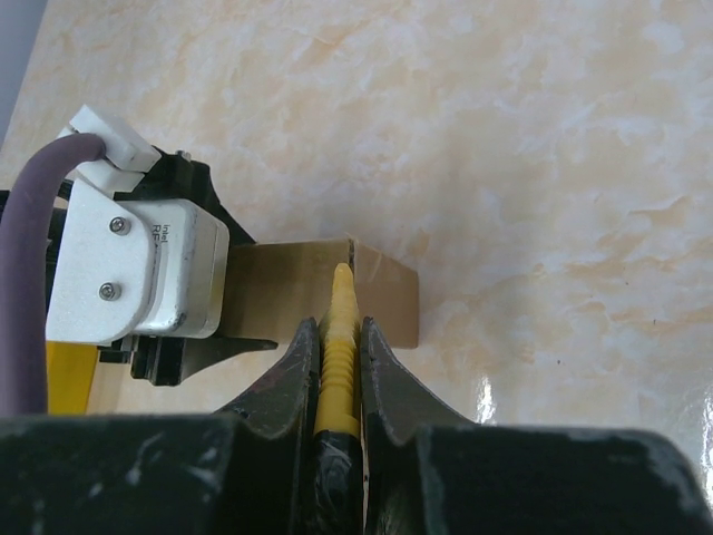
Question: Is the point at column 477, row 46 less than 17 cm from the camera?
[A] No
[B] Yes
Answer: A

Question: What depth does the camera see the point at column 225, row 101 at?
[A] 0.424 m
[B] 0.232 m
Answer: A

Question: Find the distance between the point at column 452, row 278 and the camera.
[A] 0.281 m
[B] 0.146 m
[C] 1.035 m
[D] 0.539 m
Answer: A

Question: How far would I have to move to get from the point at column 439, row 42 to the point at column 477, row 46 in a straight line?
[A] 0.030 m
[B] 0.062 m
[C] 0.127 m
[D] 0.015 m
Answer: A

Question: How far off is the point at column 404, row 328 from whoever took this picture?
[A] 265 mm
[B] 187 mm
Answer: A

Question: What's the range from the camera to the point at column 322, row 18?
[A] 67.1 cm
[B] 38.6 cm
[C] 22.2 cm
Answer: B

